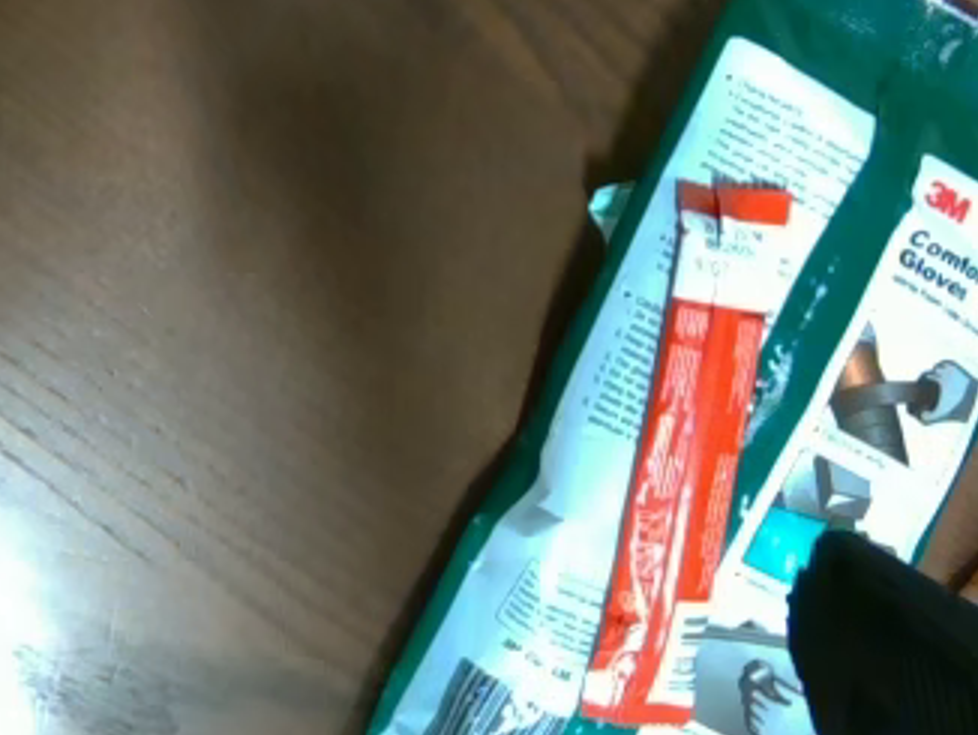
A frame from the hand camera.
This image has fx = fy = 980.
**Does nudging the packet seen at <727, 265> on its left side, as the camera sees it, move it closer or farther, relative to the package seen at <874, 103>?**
closer

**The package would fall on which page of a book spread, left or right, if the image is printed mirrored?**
left

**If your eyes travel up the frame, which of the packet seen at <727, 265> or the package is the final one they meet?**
the package

